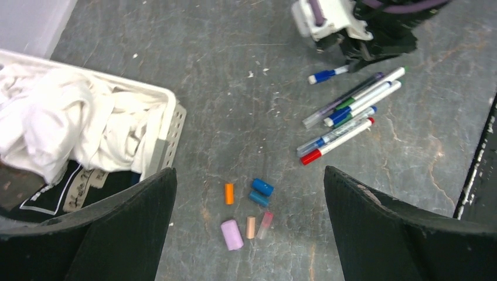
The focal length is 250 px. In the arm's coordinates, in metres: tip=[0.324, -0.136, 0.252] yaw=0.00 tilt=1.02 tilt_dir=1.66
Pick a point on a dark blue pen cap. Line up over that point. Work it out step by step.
Dark blue pen cap: pixel (261, 187)
Where the gripper would land: (273, 173)
Error right in the picture ≈ -0.016 m
Error up in the picture ≈ -0.020 m
Picture right, in the arm's axes = (cos(yaw), sin(yaw)) = (cos(0.00), sin(0.00)) = (1.000, 0.000)
Picture up, in the arm's axes = (-sin(yaw), cos(yaw)) = (0.000, 1.000)
Move = error right · picture right + error up · picture up = -0.016 · (1.000, 0.000) + (-0.020) · (0.000, 1.000) = (-0.016, -0.020) m
Target = tip + move = (0.324, -0.136) + (-0.016, -0.020) = (0.308, -0.156) m
Length of the move = √((-0.016)² + (-0.020)²) = 0.026 m
Lined up already (within 0.02 m)? 0.026 ≥ 0.02, so no
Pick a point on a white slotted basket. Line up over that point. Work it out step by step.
White slotted basket: pixel (174, 113)
Where the gripper would land: (273, 173)
Error right in the picture ≈ -0.133 m
Error up in the picture ≈ 0.084 m
Picture right, in the arm's axes = (cos(yaw), sin(yaw)) = (cos(0.00), sin(0.00)) = (1.000, 0.000)
Picture up, in the arm's axes = (-sin(yaw), cos(yaw)) = (0.000, 1.000)
Move = error right · picture right + error up · picture up = -0.133 · (1.000, 0.000) + 0.084 · (0.000, 1.000) = (-0.133, 0.084) m
Target = tip + move = (0.324, -0.136) + (-0.133, 0.084) = (0.191, -0.052) m
Length of the move = √((-0.133)² + 0.084²) = 0.157 m
Lined up already (within 0.02 m)? 0.157 ≥ 0.02, so no
